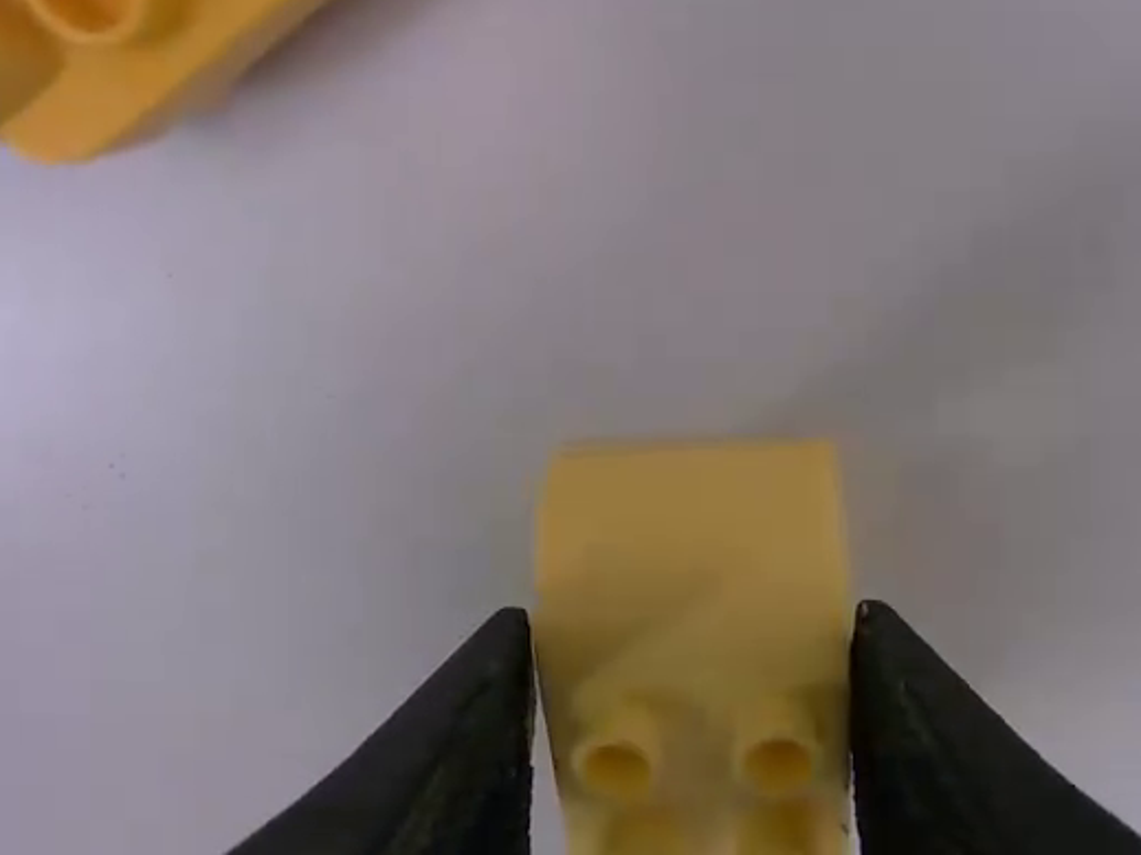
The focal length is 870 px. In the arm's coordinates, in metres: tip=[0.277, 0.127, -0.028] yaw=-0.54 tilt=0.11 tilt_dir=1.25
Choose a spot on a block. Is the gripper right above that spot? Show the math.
Block: pixel (691, 623)
Where the gripper would land: (697, 653)
Gap right in the picture ~ -0.001 m
Gap up in the picture ~ 0.011 m
Picture right, in the arm's axes = (cos(yaw), sin(yaw)) = (cos(-0.54), sin(-0.54)) = (0.858, -0.514)
Picture up, in the arm's axes = (-sin(yaw), cos(yaw)) = (0.514, 0.858)
Move = gap right * picture right + gap up * picture up = -0.001 * (0.858, -0.514) + 0.011 * (0.514, 0.858) = (0.005, 0.010) m
Goal = tip + move = (0.277, 0.127) + (0.005, 0.010) = (0.282, 0.137) m
Length of the move = sqrt(0.005**2 + 0.010**2) = 0.011 m
Lined up (within 0.02 m)? 0.011 < 0.02, so yes
